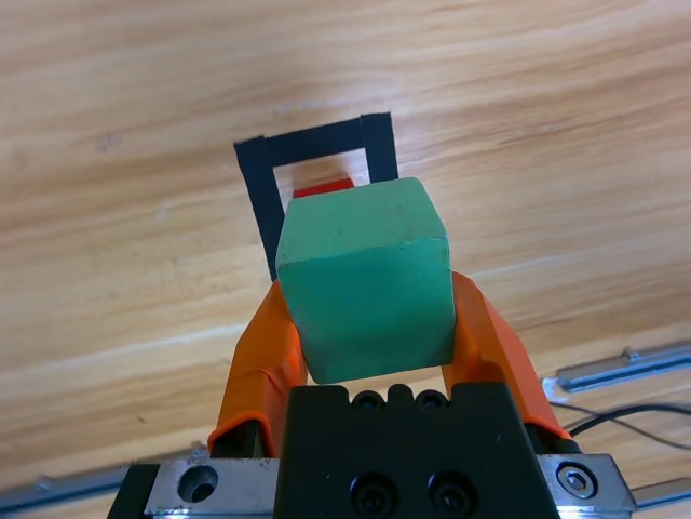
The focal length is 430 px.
Need depth of the surface at x=350, y=150 from the camera. Use millimeters. Answer: 280 millimeters
Please compare the surface at x=441, y=185 and the surface at x=94, y=460 and say which is nearer to the camera. Answer: the surface at x=441, y=185
So how far away from us is the surface at x=573, y=407 in this picture in millimeters? Answer: 396 millimeters
Find out if the surface at x=176, y=222 is farther than 150 millimeters from the camera Answer: yep
